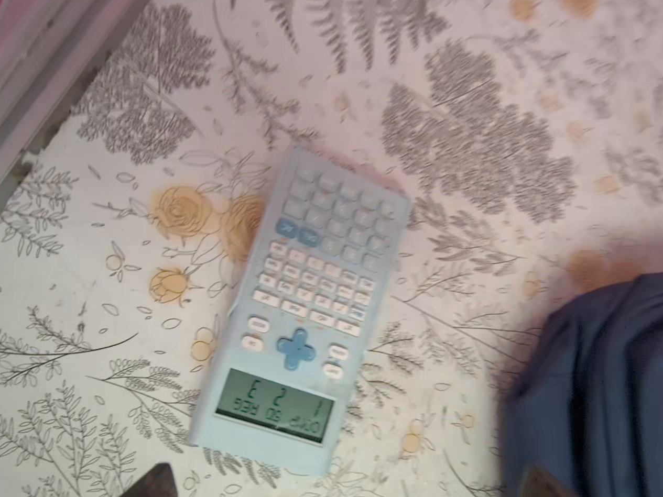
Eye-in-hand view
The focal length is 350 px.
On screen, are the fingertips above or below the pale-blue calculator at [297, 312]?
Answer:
Below.
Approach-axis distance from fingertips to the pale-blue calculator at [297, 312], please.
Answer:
Approx. 10.9 cm.
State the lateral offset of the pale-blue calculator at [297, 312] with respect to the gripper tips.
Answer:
Left by 2.7 cm.
